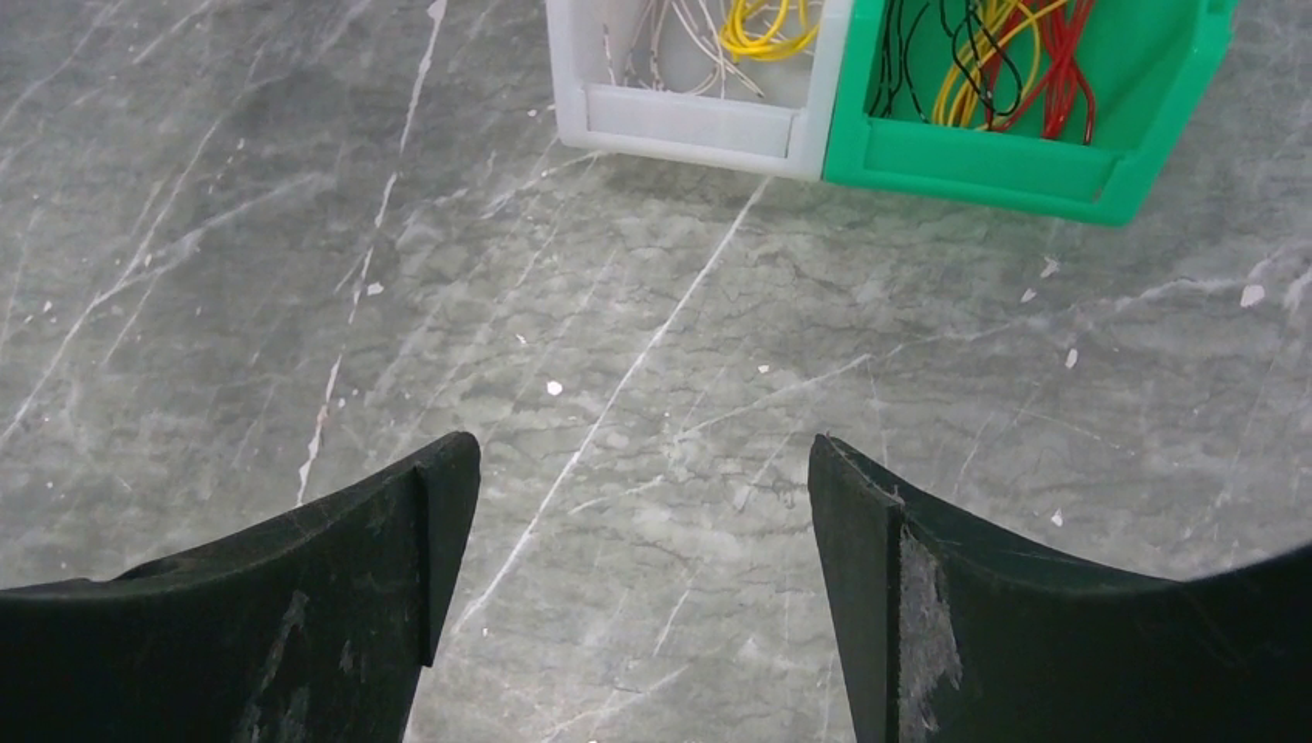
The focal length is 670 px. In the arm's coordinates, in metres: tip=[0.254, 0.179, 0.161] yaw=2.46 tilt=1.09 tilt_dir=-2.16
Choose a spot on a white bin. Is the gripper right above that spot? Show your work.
White bin: at (735, 132)
Where the gripper would land: (717, 481)
Error right in the picture ≈ 0.014 m
Error up in the picture ≈ 0.144 m
Picture right, in the arm's axes = (cos(yaw), sin(yaw)) = (cos(2.46), sin(2.46)) = (-0.777, 0.630)
Picture up, in the arm's axes = (-sin(yaw), cos(yaw)) = (-0.630, -0.777)
Move = error right × picture right + error up × picture up = 0.014 × (-0.777, 0.630) + 0.144 × (-0.630, -0.777) = (-0.102, -0.103) m
Target = tip + move = (0.254, 0.179) + (-0.102, -0.103) = (0.152, 0.076) m
Distance to move = √((-0.102)² + (-0.103)²) = 0.145 m
Lined up (within 0.02 m)? 0.145 ≥ 0.02, so no
